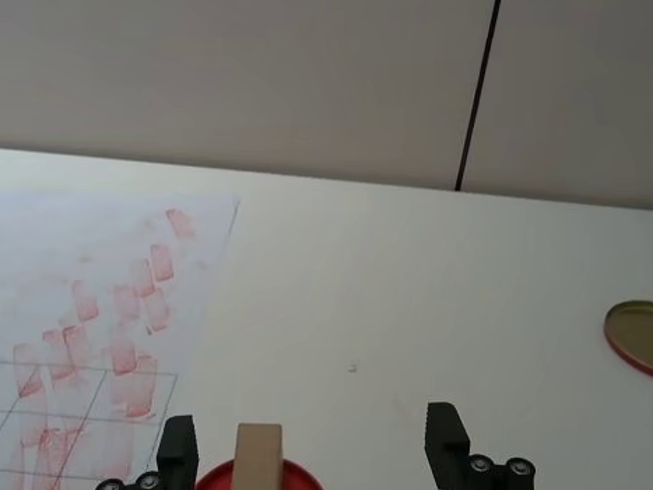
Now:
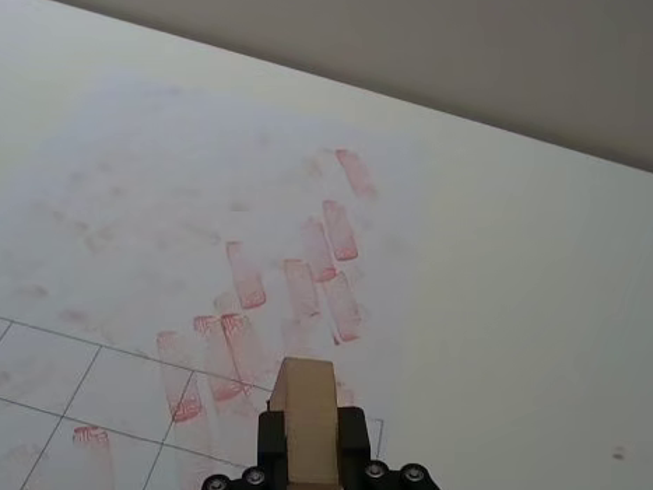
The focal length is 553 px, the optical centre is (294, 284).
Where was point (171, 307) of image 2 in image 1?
[26, 329]
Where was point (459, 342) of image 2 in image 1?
[244, 319]
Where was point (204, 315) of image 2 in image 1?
[51, 330]
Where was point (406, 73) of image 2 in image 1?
[221, 150]
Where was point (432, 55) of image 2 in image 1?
[234, 133]
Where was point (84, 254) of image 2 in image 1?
out of view
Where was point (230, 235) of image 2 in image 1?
[75, 278]
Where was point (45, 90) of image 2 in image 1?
out of view
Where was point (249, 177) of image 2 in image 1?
[95, 238]
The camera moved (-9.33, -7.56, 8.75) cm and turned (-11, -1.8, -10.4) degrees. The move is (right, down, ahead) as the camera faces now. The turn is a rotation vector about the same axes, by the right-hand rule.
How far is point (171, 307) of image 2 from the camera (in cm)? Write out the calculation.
Match in image 1: (26, 329)
Lens distortion: small
Without the rotation = (26, 329) rotated by (11, 1.8, 10.4) degrees = (50, 176)
Parallax in y = 176 - 307 = -131 px
Pixels from centre = 176 - 284 = -108 px
Depth = (focal length * move down - pixels from centre * move ahead) / parallax = (553 * (-7.56) - (-108) * 8.75) / (-131) = (-4180.68 - (-945)) / (-131) = -3235.68 / (-131) = 24.7 cm
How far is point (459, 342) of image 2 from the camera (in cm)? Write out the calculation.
Match in image 1: (244, 319)
Lens distortion: small
Without the rotation = (244, 319) rotated by (11, 1.8, 10.4) degrees = (265, 205)
Parallax in x = 265 - 459 = -194 px
Pixels from centre = 265 - 294 = -29 px
Depth = (focal length * move right - pixels from centre * move ahead) / parallax = (553 * (-9.33) - (-29) * 8.75) / (-194) = (-5159.49 - (-253.75)) / (-194) = -4905.74 / (-194) = 25.3 cm
